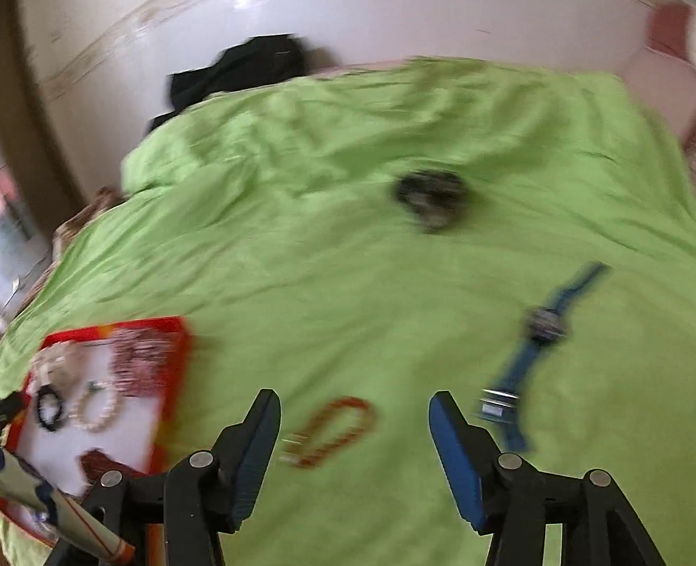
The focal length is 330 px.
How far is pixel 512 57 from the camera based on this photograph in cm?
55.6

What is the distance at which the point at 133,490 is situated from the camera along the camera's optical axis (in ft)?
0.189

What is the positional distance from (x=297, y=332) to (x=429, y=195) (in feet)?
0.722

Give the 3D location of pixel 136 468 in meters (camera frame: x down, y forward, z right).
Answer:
(0.156, 0.204, -0.187)

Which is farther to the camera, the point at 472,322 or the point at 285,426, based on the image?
the point at 472,322

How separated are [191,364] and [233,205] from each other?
0.298 meters

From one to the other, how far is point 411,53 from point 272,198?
0.493m

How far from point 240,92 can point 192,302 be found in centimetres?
43.5

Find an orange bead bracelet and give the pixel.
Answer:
(334, 431)

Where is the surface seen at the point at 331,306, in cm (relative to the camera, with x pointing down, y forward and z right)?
(2.3, 31.9, -1.6)

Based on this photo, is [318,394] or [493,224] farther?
[493,224]

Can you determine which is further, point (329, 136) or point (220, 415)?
point (329, 136)

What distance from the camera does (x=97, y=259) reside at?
464 mm

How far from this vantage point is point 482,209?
0.401 m

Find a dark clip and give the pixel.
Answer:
[431, 196]

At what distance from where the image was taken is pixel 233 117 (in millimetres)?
528

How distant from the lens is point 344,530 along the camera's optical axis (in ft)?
0.551

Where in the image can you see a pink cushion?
(676,38)

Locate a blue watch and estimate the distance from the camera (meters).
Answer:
(538,338), 0.257 meters

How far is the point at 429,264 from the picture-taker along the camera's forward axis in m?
0.344

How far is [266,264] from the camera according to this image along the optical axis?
38.5 centimetres
